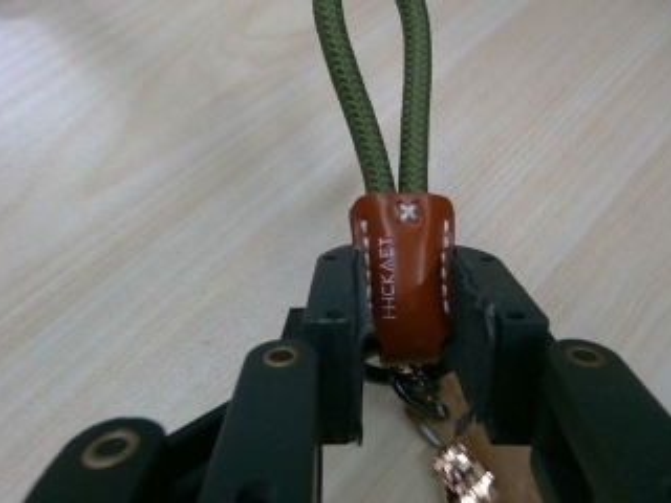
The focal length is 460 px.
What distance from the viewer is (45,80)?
0.18 meters

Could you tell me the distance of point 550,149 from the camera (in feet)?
0.53

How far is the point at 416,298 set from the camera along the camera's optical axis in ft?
0.32

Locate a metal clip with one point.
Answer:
[418, 395]

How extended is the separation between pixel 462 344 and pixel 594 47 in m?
0.16

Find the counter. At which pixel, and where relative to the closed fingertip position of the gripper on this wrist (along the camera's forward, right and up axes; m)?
[114,189], offset (0.049, -0.094, 0.029)

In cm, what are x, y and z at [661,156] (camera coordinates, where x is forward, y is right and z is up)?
(16.1, 12.2, 3.6)

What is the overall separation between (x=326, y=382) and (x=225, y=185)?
0.10 metres

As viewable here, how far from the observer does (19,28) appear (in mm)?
189

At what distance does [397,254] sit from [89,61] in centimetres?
15.6

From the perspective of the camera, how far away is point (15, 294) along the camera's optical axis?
0.488 ft

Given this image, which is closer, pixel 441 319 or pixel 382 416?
pixel 441 319

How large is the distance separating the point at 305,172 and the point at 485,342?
4.02 inches

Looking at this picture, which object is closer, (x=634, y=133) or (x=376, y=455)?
(x=376, y=455)

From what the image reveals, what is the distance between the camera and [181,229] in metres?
0.15

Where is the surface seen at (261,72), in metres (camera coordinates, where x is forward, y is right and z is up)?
(0.178, -0.028, 0.069)

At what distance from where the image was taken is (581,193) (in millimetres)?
156

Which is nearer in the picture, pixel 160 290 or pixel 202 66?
pixel 160 290

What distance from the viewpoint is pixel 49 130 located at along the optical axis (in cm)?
17.1
